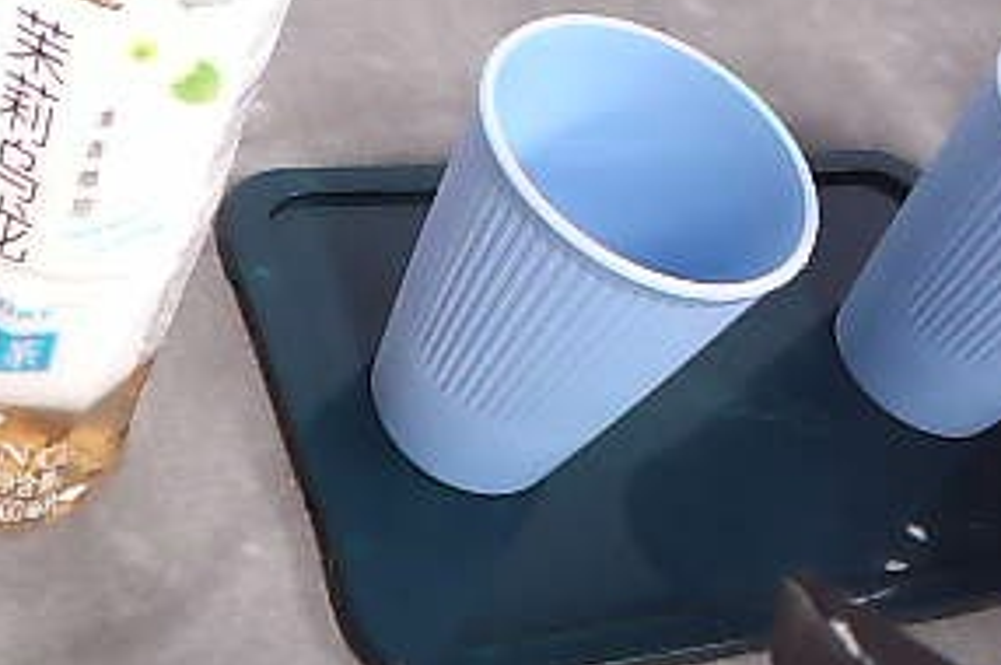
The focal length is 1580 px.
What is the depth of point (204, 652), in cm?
36.8
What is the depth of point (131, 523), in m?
0.38
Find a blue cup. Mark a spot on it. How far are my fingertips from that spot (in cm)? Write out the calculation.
Where the fingertips would meet: at (308, 636), depth ≈ 12.3 cm
Blue cup: at (624, 197), depth ≈ 40.4 cm
Forward = object depth - fingertip depth = 40.4 - 12.3 = 28.1 cm
Right of the fingertips ≈ 8.3 cm
Down from the fingertips ≈ -4.4 cm
Straight-line distance = √(forward² + right² + down²) = √(28.1² + 8.3² + (-4.4)²) = 29.6 cm
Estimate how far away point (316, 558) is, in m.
0.39
